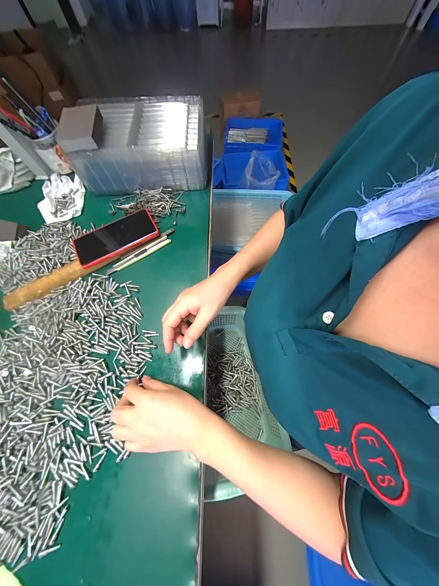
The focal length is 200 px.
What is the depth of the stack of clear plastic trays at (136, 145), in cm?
47.0
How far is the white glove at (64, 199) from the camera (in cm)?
48.2
